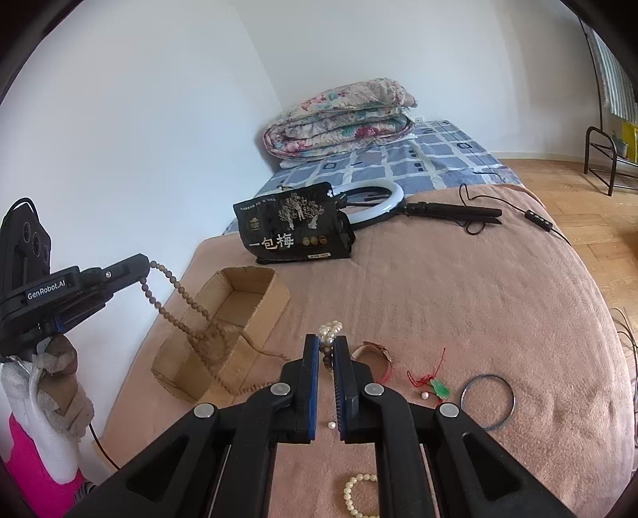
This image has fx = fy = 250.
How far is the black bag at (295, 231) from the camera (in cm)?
50.0
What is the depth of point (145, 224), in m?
0.558
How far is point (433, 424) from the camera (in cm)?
6.3
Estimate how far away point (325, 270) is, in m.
0.467
